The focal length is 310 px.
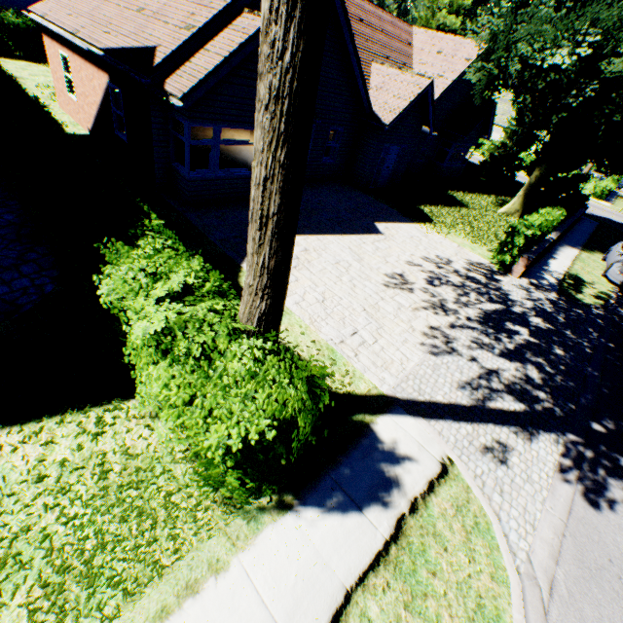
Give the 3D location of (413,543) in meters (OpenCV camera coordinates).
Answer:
(1.43, 3.27, 4.38)

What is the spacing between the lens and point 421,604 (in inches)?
153

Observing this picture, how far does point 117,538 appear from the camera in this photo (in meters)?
3.70

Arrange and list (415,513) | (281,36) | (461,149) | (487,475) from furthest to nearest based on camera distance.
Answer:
1. (461,149)
2. (487,475)
3. (415,513)
4. (281,36)

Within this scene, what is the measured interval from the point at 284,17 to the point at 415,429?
603cm

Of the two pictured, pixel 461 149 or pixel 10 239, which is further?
pixel 461 149

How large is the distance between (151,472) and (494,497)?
5.50 metres

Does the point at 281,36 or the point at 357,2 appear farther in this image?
the point at 357,2

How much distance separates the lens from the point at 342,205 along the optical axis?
14.3m

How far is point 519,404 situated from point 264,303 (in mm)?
6589

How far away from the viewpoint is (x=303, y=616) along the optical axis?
140 inches

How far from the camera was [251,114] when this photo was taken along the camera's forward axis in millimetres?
10234

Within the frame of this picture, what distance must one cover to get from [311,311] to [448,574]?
5489mm

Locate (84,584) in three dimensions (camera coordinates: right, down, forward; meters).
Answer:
(-2.48, 2.97, 3.39)

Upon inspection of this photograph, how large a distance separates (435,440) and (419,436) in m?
0.32

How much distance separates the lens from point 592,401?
7.86 m

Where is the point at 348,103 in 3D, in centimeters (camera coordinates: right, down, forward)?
(169, -961, 1440)

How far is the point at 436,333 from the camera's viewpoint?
336 inches

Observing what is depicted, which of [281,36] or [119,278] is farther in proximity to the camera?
[119,278]

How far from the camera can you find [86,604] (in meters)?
3.24

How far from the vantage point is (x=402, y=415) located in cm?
604

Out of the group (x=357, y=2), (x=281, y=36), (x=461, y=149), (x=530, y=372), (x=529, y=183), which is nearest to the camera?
(x=281, y=36)

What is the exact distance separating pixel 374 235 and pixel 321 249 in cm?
317
